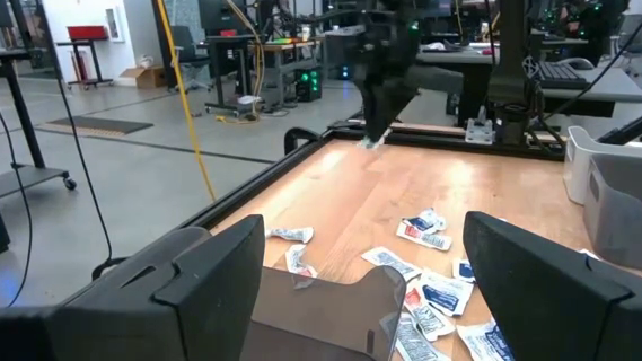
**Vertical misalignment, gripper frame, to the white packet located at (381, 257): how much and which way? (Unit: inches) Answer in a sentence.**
The gripper's vertical error to the white packet located at (381, 257), expressed in its own frame, is 7 inches down.

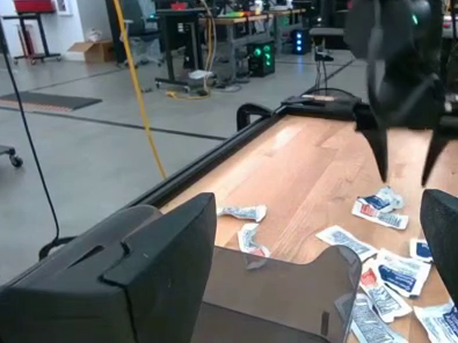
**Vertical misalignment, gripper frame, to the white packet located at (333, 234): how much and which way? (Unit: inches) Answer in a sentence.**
The gripper's vertical error to the white packet located at (333, 234), expressed in its own frame, is 7 inches down.

